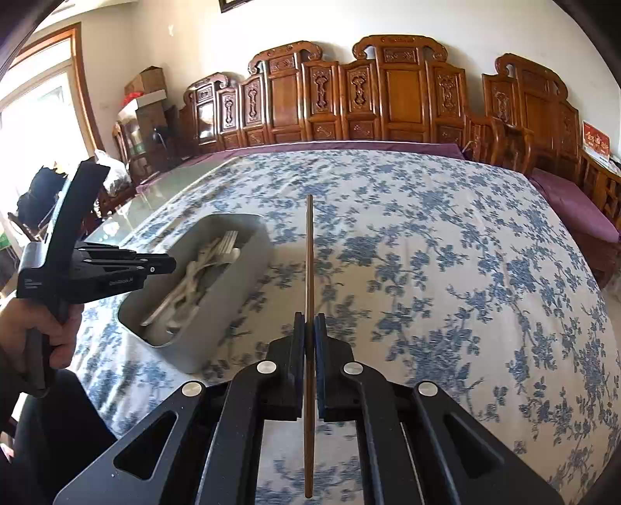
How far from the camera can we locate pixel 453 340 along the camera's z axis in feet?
0.62

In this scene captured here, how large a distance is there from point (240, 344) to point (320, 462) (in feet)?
0.45

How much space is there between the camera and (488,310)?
0.20m

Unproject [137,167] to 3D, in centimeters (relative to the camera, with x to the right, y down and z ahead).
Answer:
(-132.5, -73.0, 138.3)

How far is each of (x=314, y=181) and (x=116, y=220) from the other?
700 millimetres

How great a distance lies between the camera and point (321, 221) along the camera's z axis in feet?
1.23

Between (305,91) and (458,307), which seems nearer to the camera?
(458,307)

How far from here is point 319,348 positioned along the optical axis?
93 millimetres

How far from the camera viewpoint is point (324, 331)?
0.10 meters

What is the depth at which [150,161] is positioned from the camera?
4.816 ft

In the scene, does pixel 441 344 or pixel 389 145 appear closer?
pixel 441 344

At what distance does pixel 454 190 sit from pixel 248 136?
4.746 ft

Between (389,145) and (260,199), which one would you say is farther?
(389,145)

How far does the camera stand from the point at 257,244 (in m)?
0.28

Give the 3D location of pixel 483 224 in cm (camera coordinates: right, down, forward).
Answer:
(28.2, -6.1, 31.0)

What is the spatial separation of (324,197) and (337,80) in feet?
3.61

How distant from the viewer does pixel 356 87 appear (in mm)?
1040

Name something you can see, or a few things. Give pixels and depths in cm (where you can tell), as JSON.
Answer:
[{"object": "brown chopstick", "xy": [309, 249]}, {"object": "tray", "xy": [229, 311], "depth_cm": 24.1}, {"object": "blue-flowered white cloth", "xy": [446, 253], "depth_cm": 27.7}]
